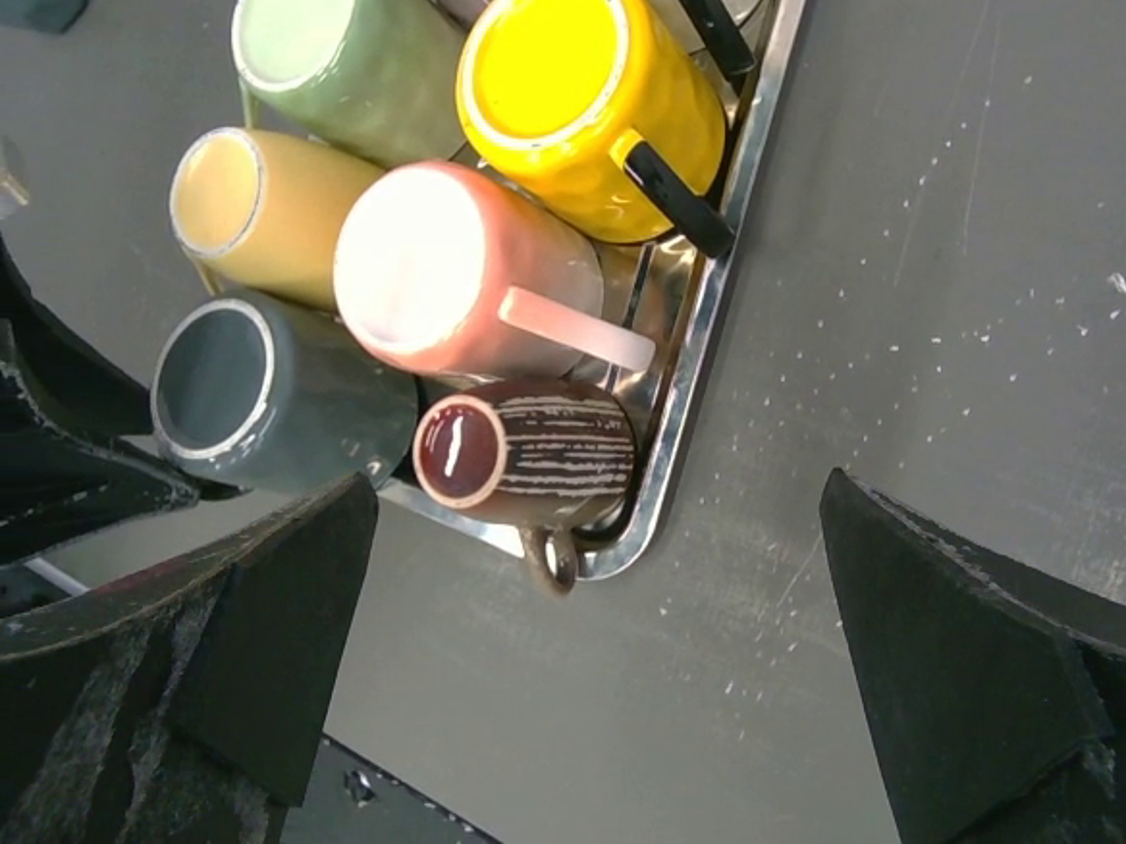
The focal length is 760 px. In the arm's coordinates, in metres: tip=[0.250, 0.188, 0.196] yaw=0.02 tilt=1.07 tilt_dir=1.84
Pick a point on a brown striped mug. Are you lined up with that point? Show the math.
Brown striped mug: pixel (525, 449)
Going straight down, the gripper lands at: (781, 493)
Offset right in the picture ≈ -0.076 m
Offset up in the picture ≈ 0.015 m
Picture right, in the arm's axes = (cos(yaw), sin(yaw)) = (cos(0.02), sin(0.02)) = (1.000, 0.020)
Picture up, in the arm's axes = (-sin(yaw), cos(yaw)) = (-0.020, 1.000)
Move = offset right × picture right + offset up × picture up = -0.076 × (1.000, 0.020) + 0.015 × (-0.020, 1.000) = (-0.076, 0.013) m
New position = tip + move = (0.250, 0.188) + (-0.076, 0.013) = (0.174, 0.201) m
Length of the move = √((-0.076)² + 0.013²) = 0.077 m
Lined up (within 0.02 m)? 0.077 ≥ 0.02, so no
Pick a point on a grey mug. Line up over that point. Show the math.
Grey mug: pixel (241, 401)
Going straight down, the gripper lands at: (781, 493)
Offset right in the picture ≈ -0.202 m
Offset up in the picture ≈ 0.036 m
Picture right, in the arm's axes = (cos(yaw), sin(yaw)) = (cos(0.02), sin(0.02)) = (1.000, 0.020)
Picture up, in the arm's axes = (-sin(yaw), cos(yaw)) = (-0.020, 1.000)
Move = offset right × picture right + offset up × picture up = -0.202 × (1.000, 0.020) + 0.036 × (-0.020, 1.000) = (-0.203, 0.032) m
New position = tip + move = (0.250, 0.188) + (-0.203, 0.032) = (0.047, 0.220) m
Length of the move = √((-0.203)² + 0.032²) = 0.206 m
Lined up before the move (within 0.02 m)? 0.206 ≥ 0.02, so no
